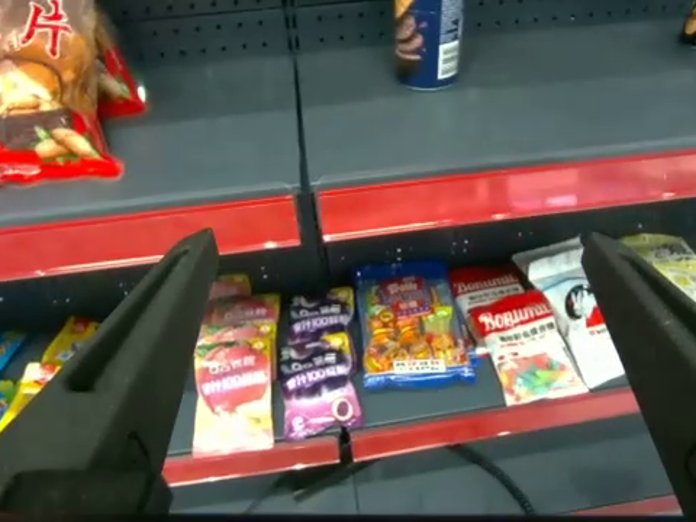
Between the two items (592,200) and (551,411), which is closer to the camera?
(592,200)

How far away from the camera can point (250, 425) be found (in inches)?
26.16

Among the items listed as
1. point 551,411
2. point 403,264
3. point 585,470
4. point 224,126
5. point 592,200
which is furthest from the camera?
point 585,470

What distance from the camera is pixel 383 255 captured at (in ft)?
2.751

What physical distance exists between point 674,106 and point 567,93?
0.094 m

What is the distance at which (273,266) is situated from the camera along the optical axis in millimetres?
829

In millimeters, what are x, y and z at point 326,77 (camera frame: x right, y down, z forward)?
(-23, -203, 532)

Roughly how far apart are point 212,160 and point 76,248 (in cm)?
12.8

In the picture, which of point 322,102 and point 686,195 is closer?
point 686,195

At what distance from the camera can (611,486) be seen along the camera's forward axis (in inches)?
37.16

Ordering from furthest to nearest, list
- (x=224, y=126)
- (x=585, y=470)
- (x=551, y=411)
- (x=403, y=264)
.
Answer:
(x=585, y=470) > (x=403, y=264) > (x=551, y=411) > (x=224, y=126)

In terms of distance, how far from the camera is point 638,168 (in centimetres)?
37.9

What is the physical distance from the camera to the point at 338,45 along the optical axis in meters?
0.591

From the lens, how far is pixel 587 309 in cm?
72.6

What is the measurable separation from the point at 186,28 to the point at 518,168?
16.78 inches

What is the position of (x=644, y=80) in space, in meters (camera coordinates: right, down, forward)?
(0.300, -0.183, 0.470)

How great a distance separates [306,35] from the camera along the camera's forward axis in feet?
1.906

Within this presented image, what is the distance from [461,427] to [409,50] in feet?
1.623

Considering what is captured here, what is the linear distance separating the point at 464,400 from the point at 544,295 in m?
0.221

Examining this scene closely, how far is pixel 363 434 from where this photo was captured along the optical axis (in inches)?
25.78

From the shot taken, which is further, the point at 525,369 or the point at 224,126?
the point at 525,369

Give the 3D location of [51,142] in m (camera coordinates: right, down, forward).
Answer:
(-0.241, -0.096, 0.398)

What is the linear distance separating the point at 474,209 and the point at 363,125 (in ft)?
0.443
